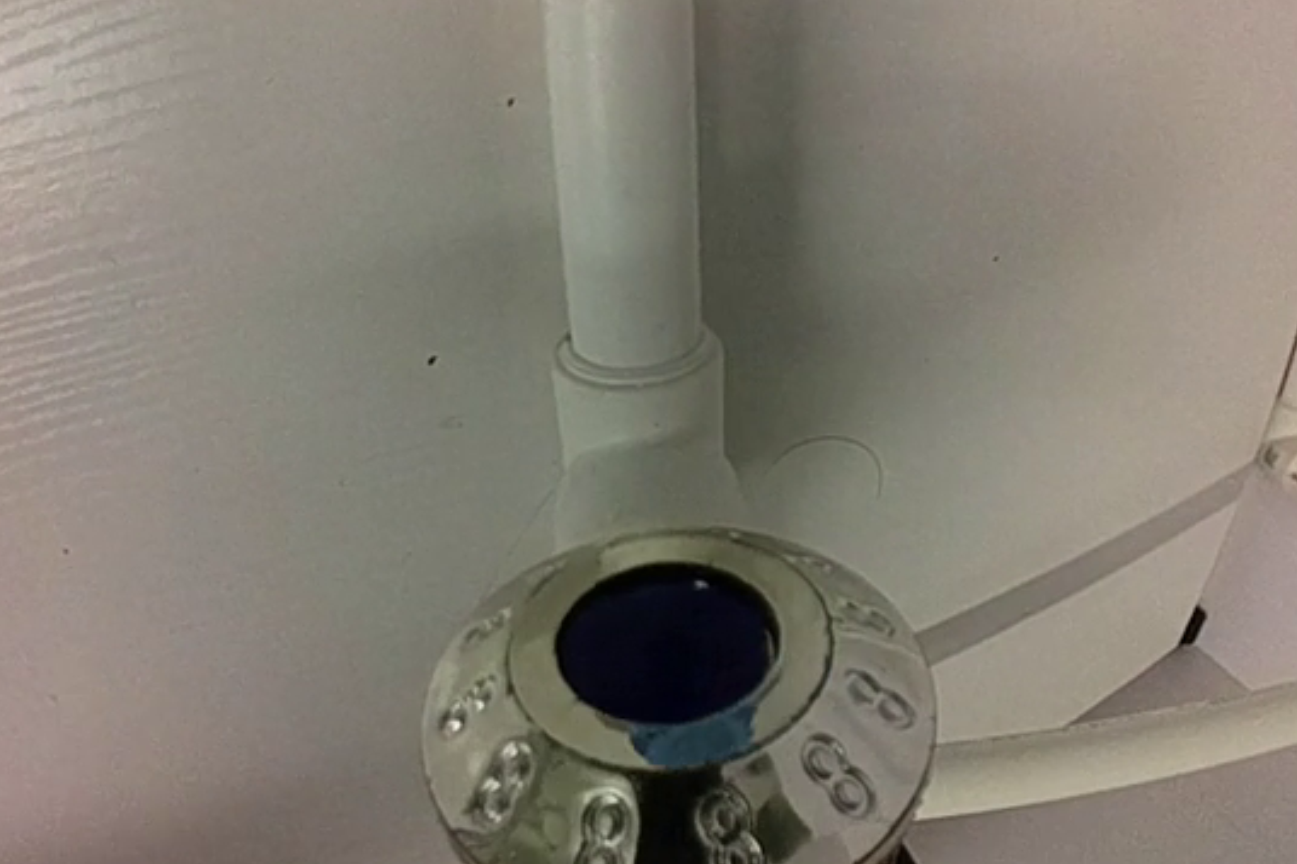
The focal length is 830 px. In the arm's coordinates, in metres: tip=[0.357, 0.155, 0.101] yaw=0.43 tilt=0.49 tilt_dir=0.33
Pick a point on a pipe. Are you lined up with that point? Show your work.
Pipe: at (1295, 383)
Spot straight below the gripper: (474, 432)
Error right in the picture ≈ 0.411 m
Error up in the picture ≈ -0.084 m, ignoring height (the point only appears above the landing spot because of the viewpoint)
Picture right, in the arm's axes = (cos(yaw), sin(yaw)) = (cos(0.43), sin(0.43)) = (0.909, 0.417)
Picture up, in the arm's axes = (-sin(yaw), cos(yaw)) = (-0.417, 0.909)
Move = error right * picture right + error up * picture up = 0.411 * (0.909, 0.417) + (-0.084) * (-0.417, 0.909) = (0.409, 0.095) m
Goal = tip + move = (0.357, 0.155) + (0.409, 0.095) = (0.766, 0.250) m
Length of the move = sqrt(0.409^2 + 0.095^2) = 0.420 m
Lined up (within 0.02 m)? 0.420 >= 0.02, so no
